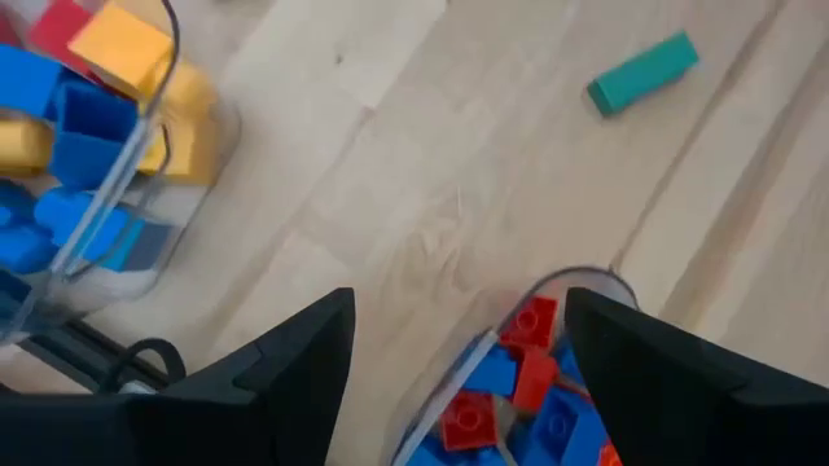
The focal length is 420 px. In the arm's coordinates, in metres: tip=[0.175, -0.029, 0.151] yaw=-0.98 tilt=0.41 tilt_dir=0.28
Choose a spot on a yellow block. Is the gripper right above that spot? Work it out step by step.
Yellow block: at (23, 135)
Going straight down, the gripper lands at: (401, 277)
Offset right in the image ≈ -0.209 m
Offset up in the image ≈ 0.080 m
Image right, in the arm's axes = (cos(yaw), sin(yaw)) = (cos(-0.98), sin(-0.98)) = (0.557, -0.830)
Image up, in the arm's axes = (-sin(yaw), cos(yaw)) = (0.830, 0.557)
Move = offset right × image right + offset up × image up = -0.209 × (0.557, -0.830) + 0.080 × (0.830, 0.557) = (-0.050, 0.218) m
Goal = tip + move = (0.175, -0.029) + (-0.050, 0.218) = (0.125, 0.189) m
Distance to move = √((-0.050)² + 0.218²) = 0.224 m
Lined up (within 0.02 m)? 0.224 ≥ 0.02, so no
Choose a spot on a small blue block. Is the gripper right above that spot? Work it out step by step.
Small blue block: at (33, 75)
Going straight down, the gripper lands at: (401, 277)
Offset right in the image ≈ -0.202 m
Offset up in the image ≈ 0.112 m
Image right, in the arm's axes = (cos(yaw), sin(yaw)) = (cos(-0.98), sin(-0.98)) = (0.557, -0.830)
Image up, in the arm's axes = (-sin(yaw), cos(yaw)) = (0.830, 0.557)
Move = offset right × image right + offset up × image up = -0.202 × (0.557, -0.830) + 0.112 × (0.830, 0.557) = (-0.020, 0.230) m
Goal = tip + move = (0.175, -0.029) + (-0.020, 0.230) = (0.155, 0.201) m
Distance to move = √((-0.020)² + 0.230²) = 0.231 m
Lined up (within 0.02 m)? 0.231 ≥ 0.02, so no
